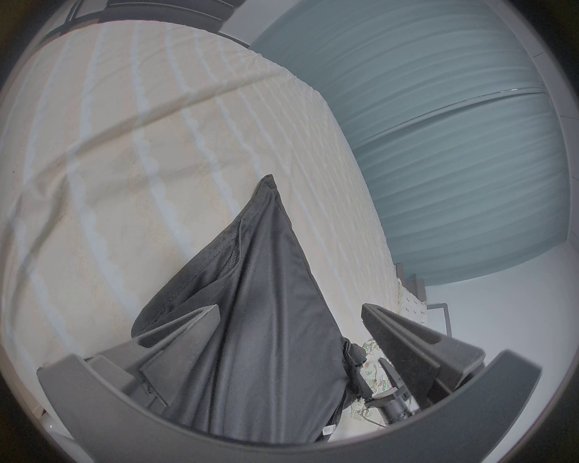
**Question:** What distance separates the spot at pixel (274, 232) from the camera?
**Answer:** 232 mm

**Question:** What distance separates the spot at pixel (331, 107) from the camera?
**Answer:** 1112 mm

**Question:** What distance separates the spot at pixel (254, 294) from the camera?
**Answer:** 184 mm

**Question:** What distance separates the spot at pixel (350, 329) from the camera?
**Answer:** 358 mm

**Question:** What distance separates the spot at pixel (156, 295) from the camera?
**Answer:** 107 mm

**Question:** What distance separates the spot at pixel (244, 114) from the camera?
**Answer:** 254 mm

